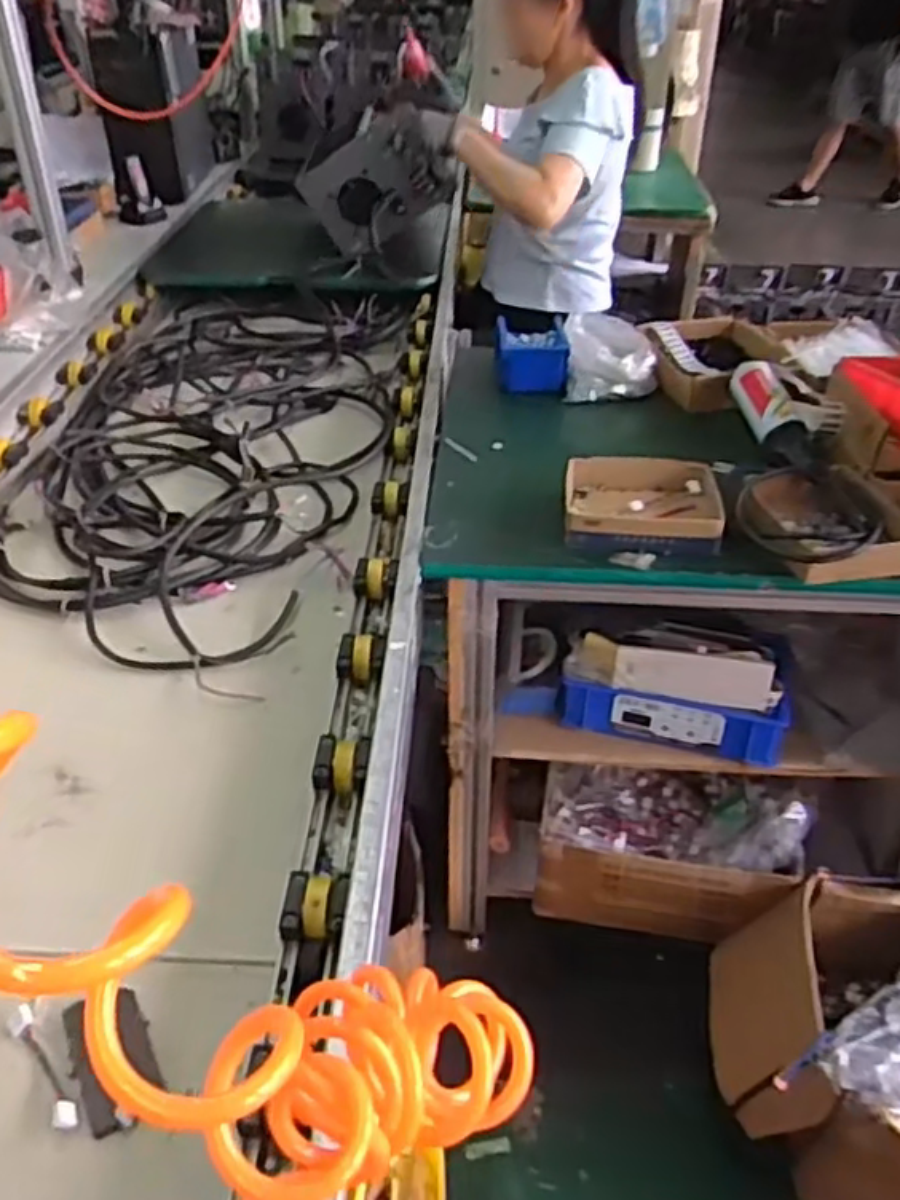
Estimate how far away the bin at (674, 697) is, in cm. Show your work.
Edge pixels: (564, 663), (789, 713)
True size ≈ 34.4 cm
Size in the image = √((789 − 564)² + (713 − 663)²) = 230 px
Focal length ≈ 940 px
Distance from the camera = focal length × true size / size in the image = 940 × 34.4 / 230 = 140.6 cm
